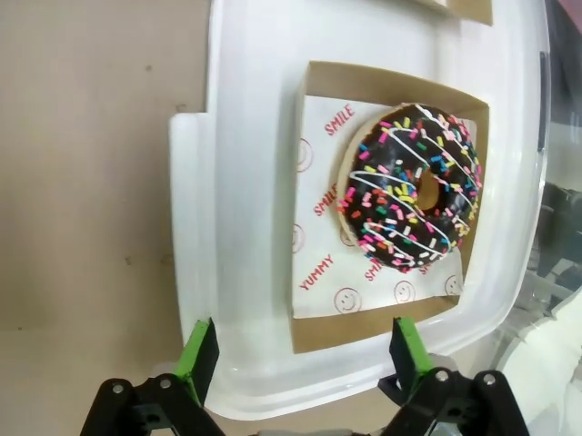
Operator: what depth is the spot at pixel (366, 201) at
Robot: The depth is 14.5 centimeters.
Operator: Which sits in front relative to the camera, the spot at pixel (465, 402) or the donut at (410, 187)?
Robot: The spot at pixel (465, 402) is closer to the camera.
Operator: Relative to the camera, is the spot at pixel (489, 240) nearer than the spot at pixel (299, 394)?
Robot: No.
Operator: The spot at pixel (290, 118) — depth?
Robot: It's about 14.3 centimeters away.
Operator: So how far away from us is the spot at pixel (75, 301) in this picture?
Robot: Somewhere near 14.4 centimeters.
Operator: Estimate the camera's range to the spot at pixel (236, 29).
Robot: I'd estimate 13.0 centimeters.
